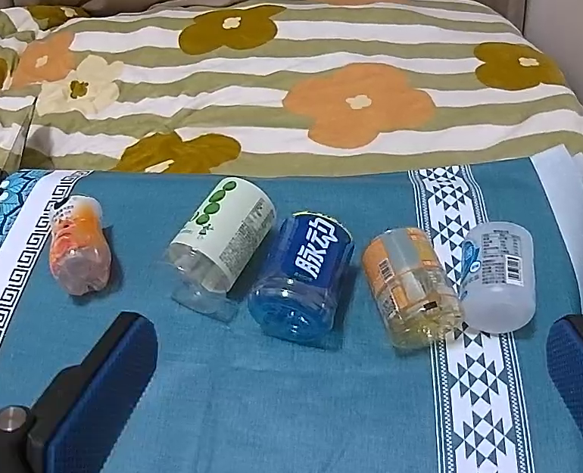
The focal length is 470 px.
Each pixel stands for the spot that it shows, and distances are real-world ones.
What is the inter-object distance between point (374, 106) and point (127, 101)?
54.8cm

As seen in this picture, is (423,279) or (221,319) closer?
(423,279)

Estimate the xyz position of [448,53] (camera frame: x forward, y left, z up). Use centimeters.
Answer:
(97.2, -35.9, 42.2)

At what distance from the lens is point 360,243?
16.74 inches

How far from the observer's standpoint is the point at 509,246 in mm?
332

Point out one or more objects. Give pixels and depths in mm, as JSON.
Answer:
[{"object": "flowered blanket", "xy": [226, 79], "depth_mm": 963}]

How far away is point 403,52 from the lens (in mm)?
981

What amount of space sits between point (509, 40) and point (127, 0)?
1.20 m

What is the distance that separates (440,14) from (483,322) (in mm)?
1066

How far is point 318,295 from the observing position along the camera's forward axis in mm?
330

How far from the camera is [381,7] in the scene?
3.661ft

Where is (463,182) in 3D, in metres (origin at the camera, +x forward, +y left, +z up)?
(0.467, -0.182, 0.055)

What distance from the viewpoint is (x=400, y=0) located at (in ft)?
3.88

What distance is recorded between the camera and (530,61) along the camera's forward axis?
907mm

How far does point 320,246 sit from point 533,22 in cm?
129.2

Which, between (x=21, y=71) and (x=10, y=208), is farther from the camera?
(x=21, y=71)

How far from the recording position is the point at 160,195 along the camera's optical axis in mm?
490

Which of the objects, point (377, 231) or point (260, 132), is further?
point (260, 132)
